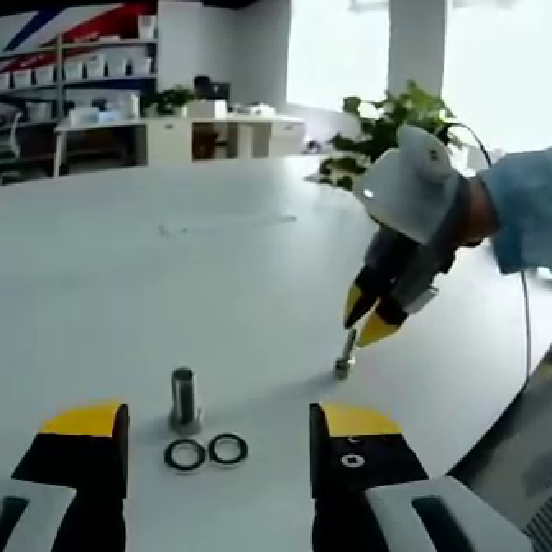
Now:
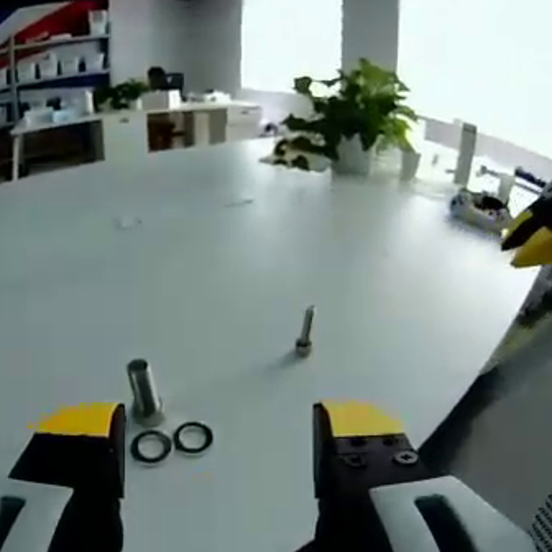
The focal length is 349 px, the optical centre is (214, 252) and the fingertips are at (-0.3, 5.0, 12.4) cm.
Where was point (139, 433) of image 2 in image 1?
[174, 440]
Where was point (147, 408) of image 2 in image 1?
[185, 416]
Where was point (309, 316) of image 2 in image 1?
[352, 337]
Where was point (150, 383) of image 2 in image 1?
[193, 393]
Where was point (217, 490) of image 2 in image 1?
[248, 502]
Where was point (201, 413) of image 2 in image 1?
[237, 425]
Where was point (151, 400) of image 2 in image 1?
[192, 409]
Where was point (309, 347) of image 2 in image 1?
[348, 368]
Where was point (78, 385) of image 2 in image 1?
[107, 383]
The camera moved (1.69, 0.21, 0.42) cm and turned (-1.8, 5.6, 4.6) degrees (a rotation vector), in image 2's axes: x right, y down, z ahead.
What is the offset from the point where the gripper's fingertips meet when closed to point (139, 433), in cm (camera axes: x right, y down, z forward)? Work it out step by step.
In image 1: (174, 440)
Lens distortion: too large to triangulate
Depth ≈ 27.5 cm
Right of the camera ≈ -6.7 cm
Down from the camera ≈ 16.1 cm
From the fingertips = (right, down, depth) - fingertips = (-6.7, 16.1, 27.5) - (-0.3, 5.0, 12.4) = (-6.4, 11.1, 15.1) cm
Would the fingertips close on that exact spot? no
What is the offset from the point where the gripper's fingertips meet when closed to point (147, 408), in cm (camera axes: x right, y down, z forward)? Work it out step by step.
In image 1: (185, 416)
Lens distortion: too large to triangulate
Depth ≈ 27.8 cm
Right of the camera ≈ -5.9 cm
Down from the camera ≈ 13.6 cm
From the fingertips = (right, down, depth) - fingertips = (-5.9, 13.6, 27.8) - (-0.3, 5.0, 12.4) = (-5.6, 8.6, 15.4) cm
Would the fingertips close on that exact spot? no
